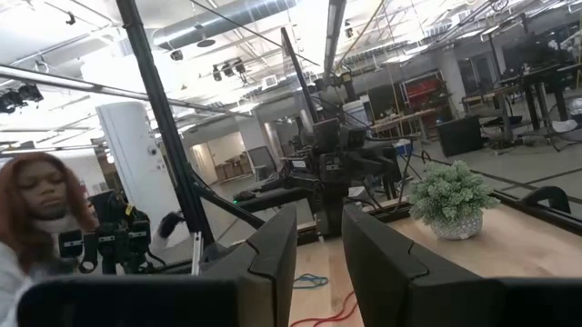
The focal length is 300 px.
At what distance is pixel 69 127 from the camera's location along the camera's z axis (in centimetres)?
423.0

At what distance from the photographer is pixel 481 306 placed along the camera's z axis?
40mm

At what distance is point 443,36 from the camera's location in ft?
14.769

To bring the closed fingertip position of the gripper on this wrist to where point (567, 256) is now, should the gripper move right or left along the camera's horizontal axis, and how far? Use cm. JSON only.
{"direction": "right", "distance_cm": 38.6}

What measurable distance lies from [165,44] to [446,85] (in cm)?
401.9

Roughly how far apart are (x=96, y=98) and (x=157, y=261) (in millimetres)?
3973

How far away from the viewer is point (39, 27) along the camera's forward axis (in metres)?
2.879

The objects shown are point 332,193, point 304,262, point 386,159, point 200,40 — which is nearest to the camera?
point 386,159

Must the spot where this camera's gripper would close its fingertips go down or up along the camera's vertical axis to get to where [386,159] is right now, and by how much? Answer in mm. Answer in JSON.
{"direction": "up", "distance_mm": 29}

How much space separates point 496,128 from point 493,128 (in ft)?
0.118

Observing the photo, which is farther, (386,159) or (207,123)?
(207,123)

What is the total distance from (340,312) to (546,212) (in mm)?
421

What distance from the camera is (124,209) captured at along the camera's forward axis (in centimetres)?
87.2

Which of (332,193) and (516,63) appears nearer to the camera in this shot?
(332,193)

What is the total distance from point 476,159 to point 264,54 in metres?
3.625

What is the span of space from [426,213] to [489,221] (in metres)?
0.156

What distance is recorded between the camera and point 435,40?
452.6 cm

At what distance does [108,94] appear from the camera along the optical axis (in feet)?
12.969

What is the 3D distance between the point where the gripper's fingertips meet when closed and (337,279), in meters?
0.489

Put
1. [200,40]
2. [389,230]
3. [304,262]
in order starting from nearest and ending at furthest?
[389,230] < [304,262] < [200,40]

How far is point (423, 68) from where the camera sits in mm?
4575

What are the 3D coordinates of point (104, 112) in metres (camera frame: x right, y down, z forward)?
(-2.255, -0.631, 3.537)

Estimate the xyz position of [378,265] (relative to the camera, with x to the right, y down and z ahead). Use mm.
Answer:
(22, 25, 73)

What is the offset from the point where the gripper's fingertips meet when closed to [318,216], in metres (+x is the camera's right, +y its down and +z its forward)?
(0.062, 0.122, 0.694)

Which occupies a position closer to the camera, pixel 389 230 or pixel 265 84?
pixel 389 230

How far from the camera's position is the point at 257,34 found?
4.265 meters

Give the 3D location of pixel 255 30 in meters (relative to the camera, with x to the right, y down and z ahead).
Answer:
(-0.498, -1.825, 4.013)
